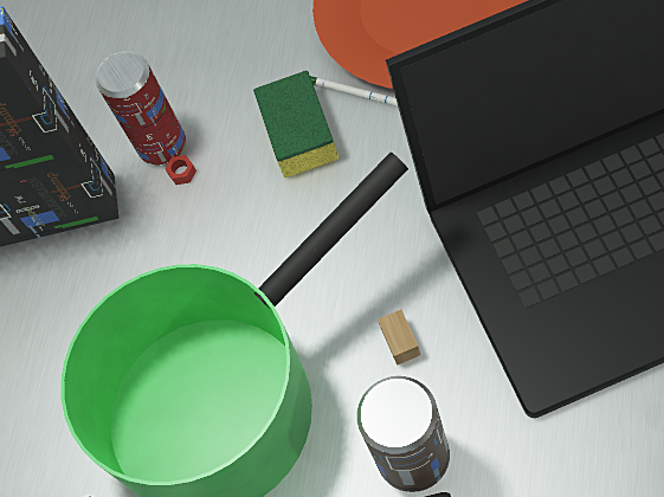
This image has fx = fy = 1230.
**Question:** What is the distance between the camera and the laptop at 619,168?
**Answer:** approximately 117.8 centimeters

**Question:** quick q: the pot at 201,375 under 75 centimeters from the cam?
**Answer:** nope

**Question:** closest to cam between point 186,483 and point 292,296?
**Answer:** point 186,483

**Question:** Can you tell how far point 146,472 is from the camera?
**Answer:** approximately 113.2 centimeters

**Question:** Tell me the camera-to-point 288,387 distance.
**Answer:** approximately 103.1 centimeters

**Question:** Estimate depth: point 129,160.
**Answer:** approximately 129.5 centimeters

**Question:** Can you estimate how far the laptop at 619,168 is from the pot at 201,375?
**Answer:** approximately 44.6 centimeters

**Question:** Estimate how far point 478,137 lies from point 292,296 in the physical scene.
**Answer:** approximately 23.5 centimeters

